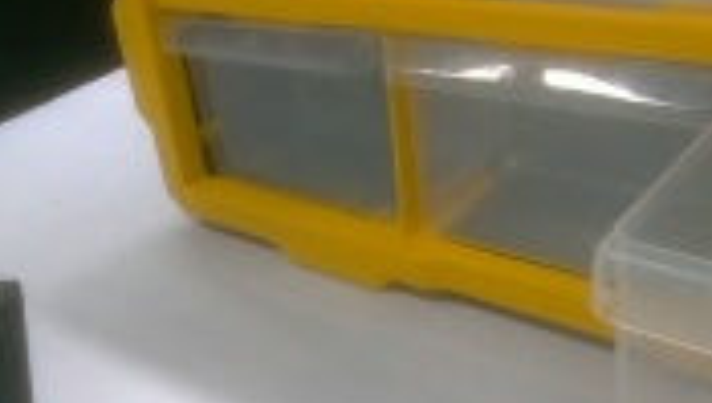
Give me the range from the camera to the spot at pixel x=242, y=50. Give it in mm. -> 352 mm
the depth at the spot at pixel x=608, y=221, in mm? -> 299 mm
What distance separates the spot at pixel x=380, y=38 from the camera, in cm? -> 31.3 cm
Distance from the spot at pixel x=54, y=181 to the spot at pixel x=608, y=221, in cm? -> 31.8 cm
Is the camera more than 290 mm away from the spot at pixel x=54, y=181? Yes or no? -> yes
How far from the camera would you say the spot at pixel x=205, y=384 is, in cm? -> 32.0 cm
